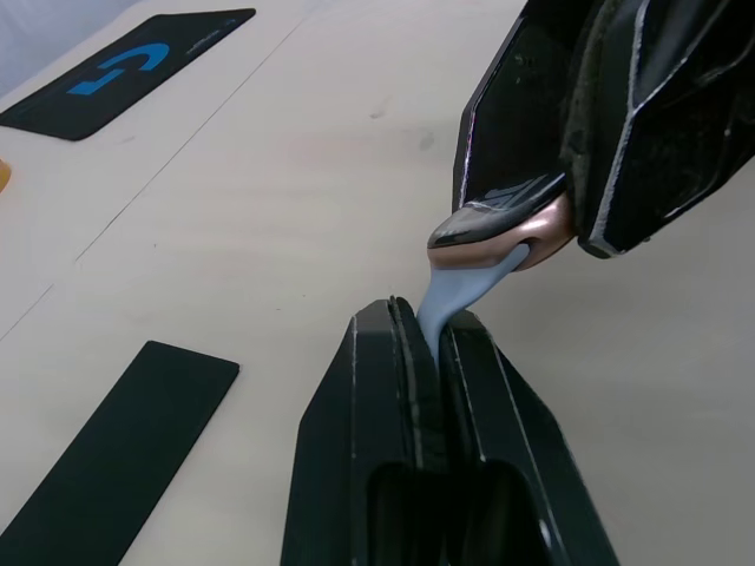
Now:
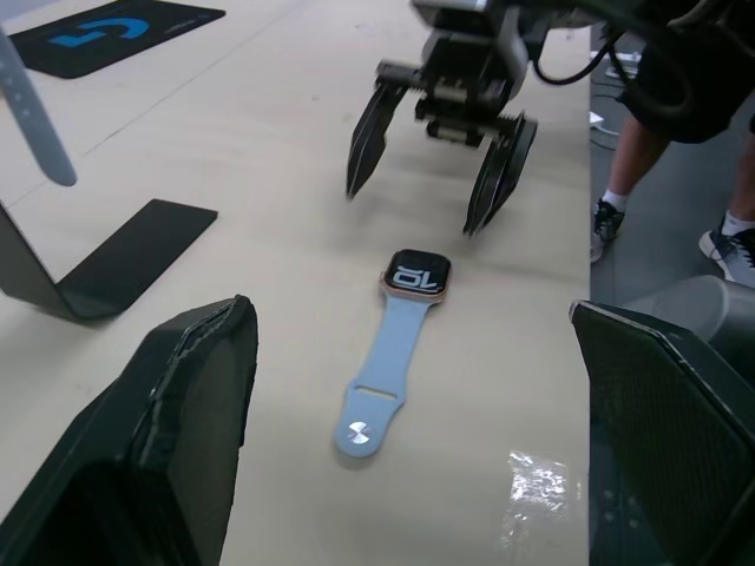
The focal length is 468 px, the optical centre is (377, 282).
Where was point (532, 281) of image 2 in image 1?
out of view
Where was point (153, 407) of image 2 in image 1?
on the gripper
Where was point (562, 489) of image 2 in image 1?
out of view
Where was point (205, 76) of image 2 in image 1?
[232, 105]
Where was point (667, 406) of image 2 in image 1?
on the gripper
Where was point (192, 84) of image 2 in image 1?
[215, 121]
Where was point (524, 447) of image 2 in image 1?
out of view
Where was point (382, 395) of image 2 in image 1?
out of view
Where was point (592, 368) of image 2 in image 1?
on the gripper
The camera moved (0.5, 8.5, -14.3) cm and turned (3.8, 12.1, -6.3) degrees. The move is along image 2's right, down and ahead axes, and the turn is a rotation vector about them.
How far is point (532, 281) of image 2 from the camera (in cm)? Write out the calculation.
Same point in image 1: out of view, so can't triangulate
Depth ~ 26.7 cm
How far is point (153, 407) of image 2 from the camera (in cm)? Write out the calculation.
Same point in image 1: it moves with the camera, so can't triangulate
Depth ~ 5.9 cm
